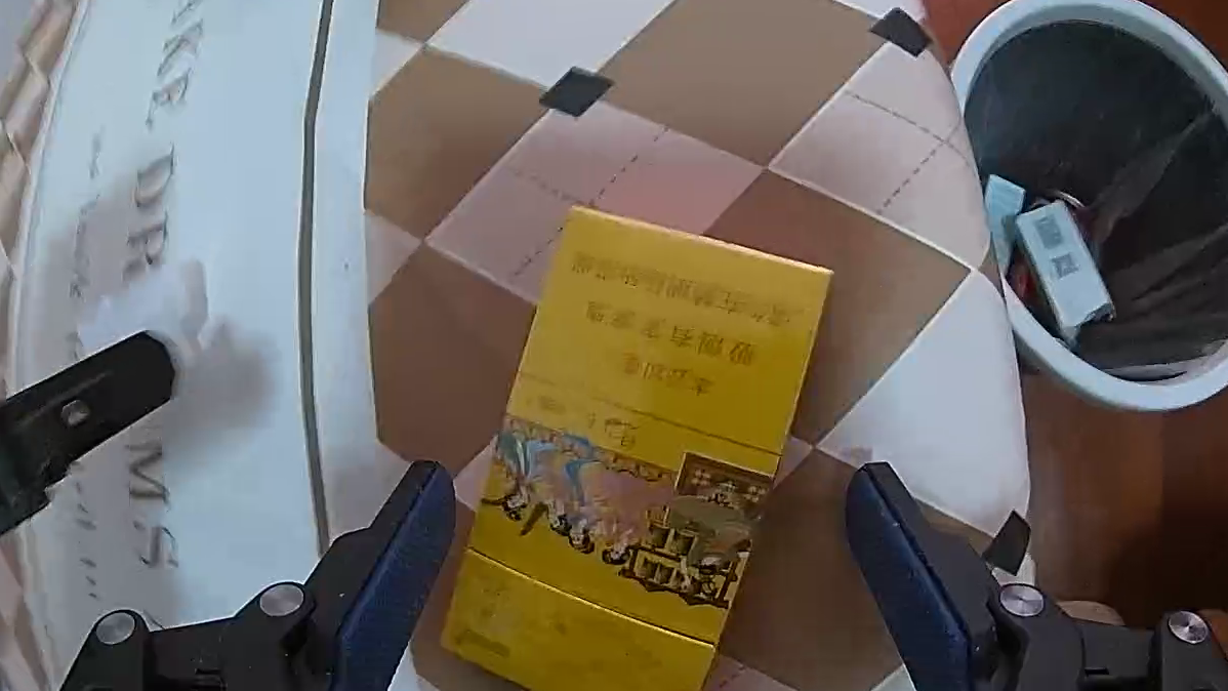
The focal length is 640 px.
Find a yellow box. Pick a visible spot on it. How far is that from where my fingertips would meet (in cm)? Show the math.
Where the fingertips would meet: at (654, 481), depth ~ 12.9 cm
Yellow box: at (643, 448), depth ~ 12.1 cm
Ahead = object depth - fingertip depth = 12.1 - 12.9 = -0.8 cm
Right of the fingertips ~ -0.2 cm
Down from the fingertips ~ -0.9 cm
Total distance = sqrt(ahead**2 + right**2 + down**2) = sqrt((-0.8)**2 + (-0.2)**2 + (-0.9)**2) = 1.2 cm
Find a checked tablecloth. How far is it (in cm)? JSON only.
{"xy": [706, 17], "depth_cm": 14.6}
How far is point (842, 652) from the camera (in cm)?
11.7
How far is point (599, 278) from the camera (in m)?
0.129
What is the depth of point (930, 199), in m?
0.129
